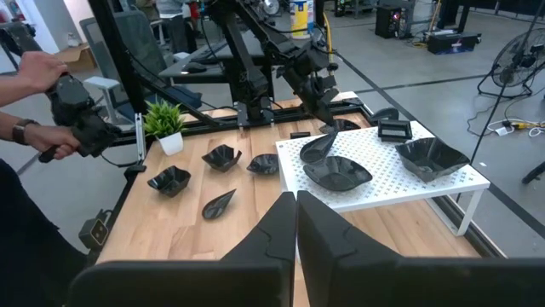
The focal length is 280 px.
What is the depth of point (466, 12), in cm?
412.8
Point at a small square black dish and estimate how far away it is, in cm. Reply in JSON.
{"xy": [432, 160], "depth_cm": 47.7}
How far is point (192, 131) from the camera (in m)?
0.939
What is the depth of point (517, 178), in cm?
176.2
